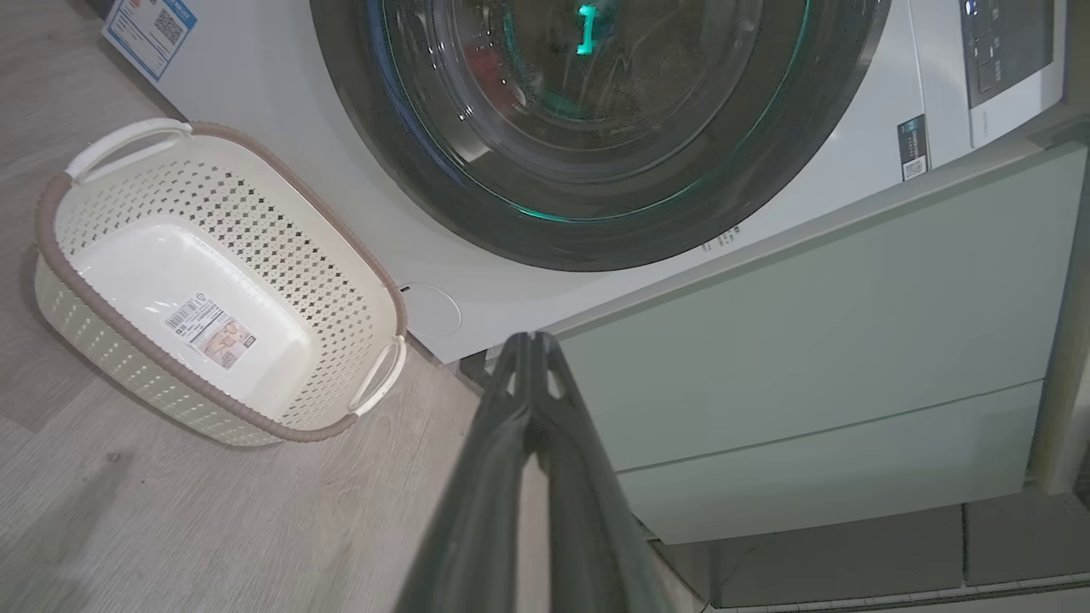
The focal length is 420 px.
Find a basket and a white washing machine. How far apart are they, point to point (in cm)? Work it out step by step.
Basket: at (209, 286), depth ≈ 47.1 cm
White washing machine: at (554, 147), depth ≈ 46.7 cm
Difference in the image plane ≈ 42.3 cm
Depth difference = 47.1 - 46.7 = 0.4 cm
Straight-line distance = √(difference in the image plane² + depth difference²) = √(42.3² + 0.4²) = 42.3 cm
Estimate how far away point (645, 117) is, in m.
0.43
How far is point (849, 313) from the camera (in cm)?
53.7
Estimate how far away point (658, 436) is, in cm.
78.8
